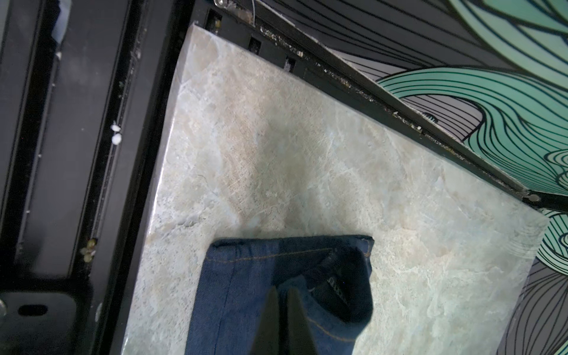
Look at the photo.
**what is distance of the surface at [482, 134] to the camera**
27.8 centimetres

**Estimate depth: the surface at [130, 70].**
10.8 centimetres

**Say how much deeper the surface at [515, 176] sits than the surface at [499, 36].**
25.9 centimetres

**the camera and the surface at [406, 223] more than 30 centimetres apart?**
no

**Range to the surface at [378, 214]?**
20.5 centimetres

